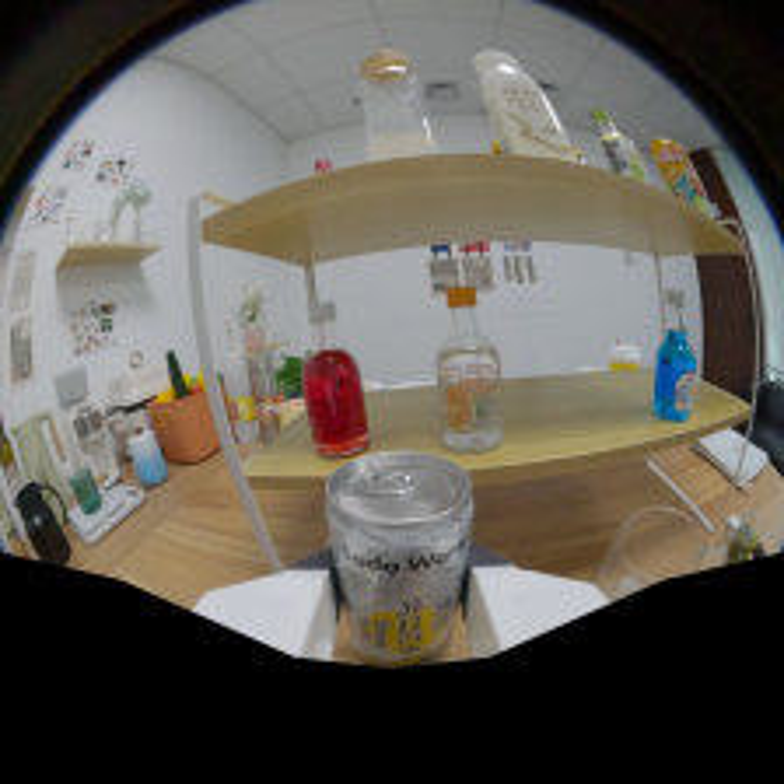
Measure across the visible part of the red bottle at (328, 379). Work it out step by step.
True size ~ 3.2 cm
Edges: (307, 382), (359, 376)
Size in pixels = sqrt((359 - 307)**2 + (382 - 376)**2) = 52 px
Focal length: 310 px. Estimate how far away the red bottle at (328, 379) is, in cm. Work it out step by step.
Distance = focal length * true size / size in pixels = 310 * 3.2 / 52 = 19.1 cm
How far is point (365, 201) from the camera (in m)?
0.157
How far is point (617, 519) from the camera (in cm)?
26.5
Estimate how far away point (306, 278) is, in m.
0.332
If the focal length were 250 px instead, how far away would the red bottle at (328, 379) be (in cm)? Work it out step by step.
Distance = focal length * true size / size in pixels = 250 * 3.2 / 52 = 15.4 cm
